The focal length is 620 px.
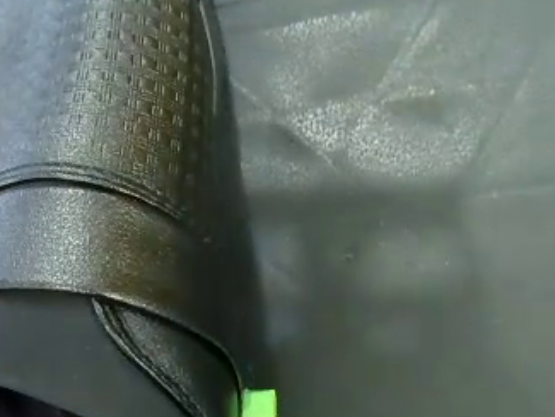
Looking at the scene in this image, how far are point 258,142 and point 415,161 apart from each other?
50 millimetres

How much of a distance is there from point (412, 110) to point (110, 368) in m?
0.130

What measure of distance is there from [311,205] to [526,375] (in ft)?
0.302

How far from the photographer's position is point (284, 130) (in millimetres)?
198

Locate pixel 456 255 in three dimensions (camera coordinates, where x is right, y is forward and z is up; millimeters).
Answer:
(57, 193, -14)

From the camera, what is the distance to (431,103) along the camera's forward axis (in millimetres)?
191

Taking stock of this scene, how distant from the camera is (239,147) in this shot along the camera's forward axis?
0.199 m

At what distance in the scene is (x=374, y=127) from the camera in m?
0.194

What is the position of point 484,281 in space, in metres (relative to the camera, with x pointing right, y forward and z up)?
(0.067, 0.192, -0.022)

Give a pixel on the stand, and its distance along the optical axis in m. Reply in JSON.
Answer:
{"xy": [432, 234], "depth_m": 0.194}

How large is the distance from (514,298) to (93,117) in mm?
142

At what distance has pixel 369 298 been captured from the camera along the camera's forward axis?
19.8cm

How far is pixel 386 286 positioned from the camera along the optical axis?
19.7 cm

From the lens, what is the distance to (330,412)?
20.3 cm

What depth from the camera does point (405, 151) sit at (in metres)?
0.193
